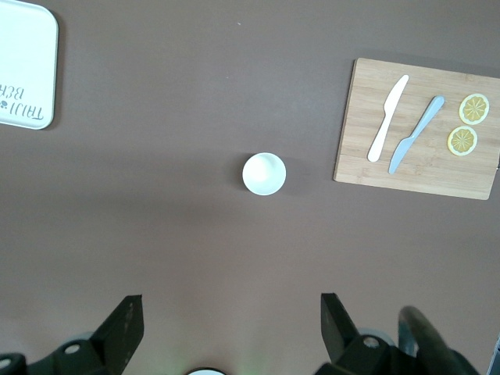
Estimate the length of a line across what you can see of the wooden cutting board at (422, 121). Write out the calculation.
True size ≈ 23.9 cm
Opposite edges: (413, 190), (430, 69)
Size in pixels = √((430 - 413)² + (190 - 69)²) = 122 px
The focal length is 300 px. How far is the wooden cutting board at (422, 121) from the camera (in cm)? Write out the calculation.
Distance = focal length · true size / size in pixels = 300 · 23.9 / 122 = 58.8 cm
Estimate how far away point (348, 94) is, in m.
0.592
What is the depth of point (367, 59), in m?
0.572
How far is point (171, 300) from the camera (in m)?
0.666
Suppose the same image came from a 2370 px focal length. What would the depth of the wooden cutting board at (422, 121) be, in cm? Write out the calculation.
Distance = focal length · true size / size in pixels = 2370 · 23.9 / 122 = 464.3 cm
